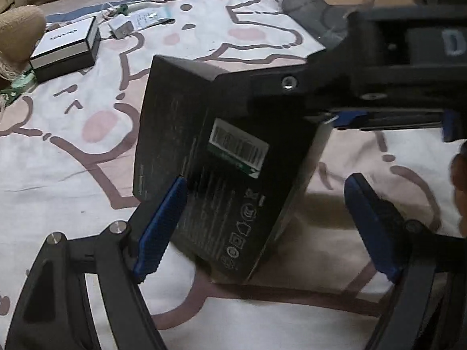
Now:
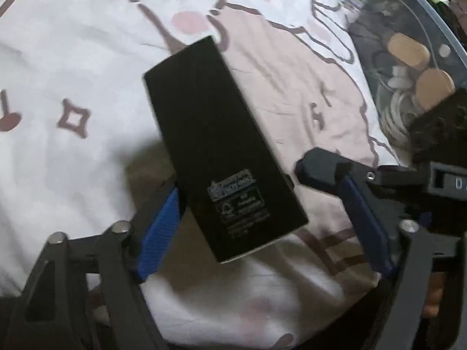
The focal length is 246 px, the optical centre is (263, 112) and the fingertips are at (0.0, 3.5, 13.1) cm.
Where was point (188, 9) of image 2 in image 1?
[94, 111]
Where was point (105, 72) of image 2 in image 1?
[45, 227]
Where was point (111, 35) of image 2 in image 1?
[38, 186]
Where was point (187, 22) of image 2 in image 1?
[96, 126]
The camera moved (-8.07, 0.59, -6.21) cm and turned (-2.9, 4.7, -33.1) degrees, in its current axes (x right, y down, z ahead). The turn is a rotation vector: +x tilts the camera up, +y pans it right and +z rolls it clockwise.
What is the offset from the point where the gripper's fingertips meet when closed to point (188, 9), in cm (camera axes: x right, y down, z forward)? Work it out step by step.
Same point in image 1: (94, 111)
Lens distortion: too large to triangulate
Depth by eye ≈ 27.6 cm
Right of the camera ≈ -9.3 cm
Down from the camera ≈ -12.8 cm
From the fingertips = (right, down, depth) − fingertips = (-9.3, -12.8, 27.6) − (0.0, 3.5, 13.1) = (-9.3, -16.3, 14.5) cm
If I closed now, would that point be between the fingertips? no
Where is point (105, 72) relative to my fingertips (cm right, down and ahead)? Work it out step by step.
Same point in image 1: (45, 227)
Lens distortion: too large to triangulate
Depth by eye ≈ 17.2 cm
Right of the camera ≈ -13.2 cm
Down from the camera ≈ -3.4 cm
From the fingertips = (right, down, depth) − fingertips = (-13.2, -3.4, 17.2) − (0.0, 3.5, 13.1) = (-13.2, -6.9, 4.1) cm
If I closed now, would that point be between the fingertips? no
